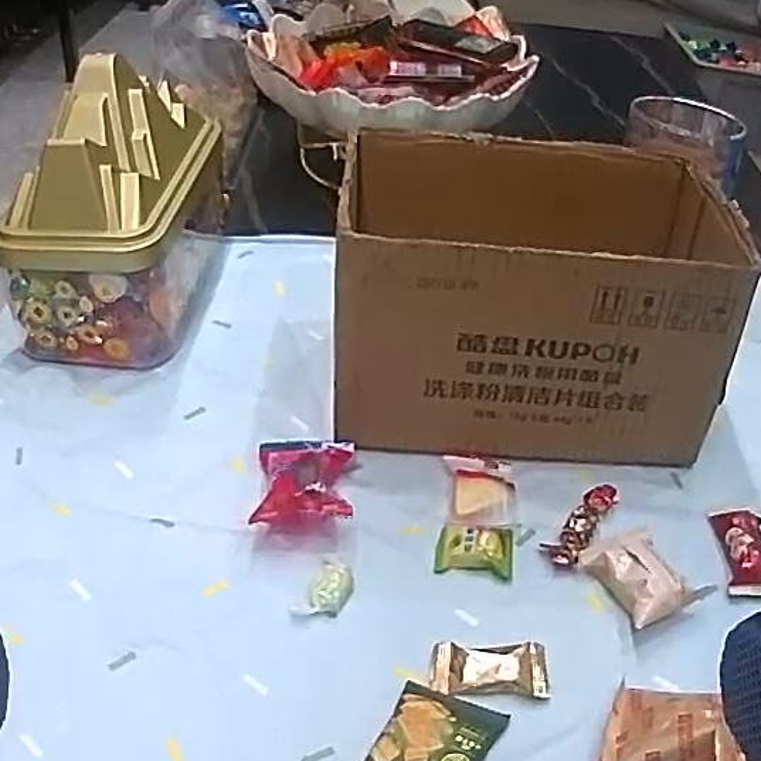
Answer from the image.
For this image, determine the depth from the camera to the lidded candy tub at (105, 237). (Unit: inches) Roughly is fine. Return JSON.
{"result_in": 21}
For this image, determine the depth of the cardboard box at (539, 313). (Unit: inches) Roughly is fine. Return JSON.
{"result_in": 18}
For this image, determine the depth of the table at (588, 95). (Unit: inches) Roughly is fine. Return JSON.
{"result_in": 41}
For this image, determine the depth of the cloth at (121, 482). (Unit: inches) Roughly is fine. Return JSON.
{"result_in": 20}
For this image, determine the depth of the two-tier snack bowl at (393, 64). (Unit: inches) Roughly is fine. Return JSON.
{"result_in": 30}
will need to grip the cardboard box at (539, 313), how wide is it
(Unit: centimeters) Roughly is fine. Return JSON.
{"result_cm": 23}
